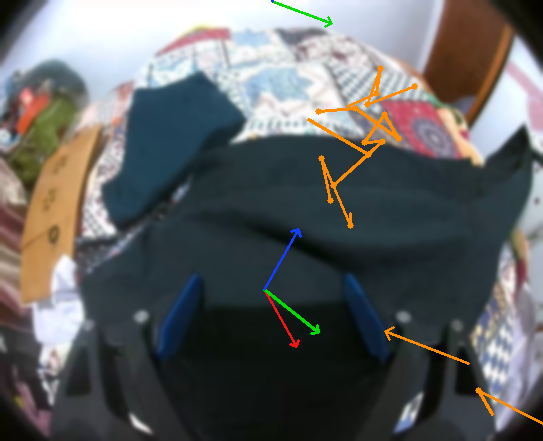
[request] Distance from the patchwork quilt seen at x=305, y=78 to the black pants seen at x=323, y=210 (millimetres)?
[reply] 283
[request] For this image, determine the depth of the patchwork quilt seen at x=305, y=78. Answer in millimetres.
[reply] 295
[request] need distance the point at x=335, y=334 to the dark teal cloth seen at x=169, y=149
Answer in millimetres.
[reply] 303
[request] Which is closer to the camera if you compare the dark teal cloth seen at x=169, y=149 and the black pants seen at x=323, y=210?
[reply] black pants
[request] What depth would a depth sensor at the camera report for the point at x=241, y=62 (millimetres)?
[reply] 412
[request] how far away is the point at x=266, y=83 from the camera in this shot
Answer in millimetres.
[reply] 275
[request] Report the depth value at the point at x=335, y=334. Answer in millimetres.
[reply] 104
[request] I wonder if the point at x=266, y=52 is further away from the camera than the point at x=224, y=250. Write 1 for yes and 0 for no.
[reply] 1
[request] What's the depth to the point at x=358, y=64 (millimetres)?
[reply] 362
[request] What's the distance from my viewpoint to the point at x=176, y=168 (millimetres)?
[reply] 250
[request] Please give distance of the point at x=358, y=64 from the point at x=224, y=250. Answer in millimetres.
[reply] 509
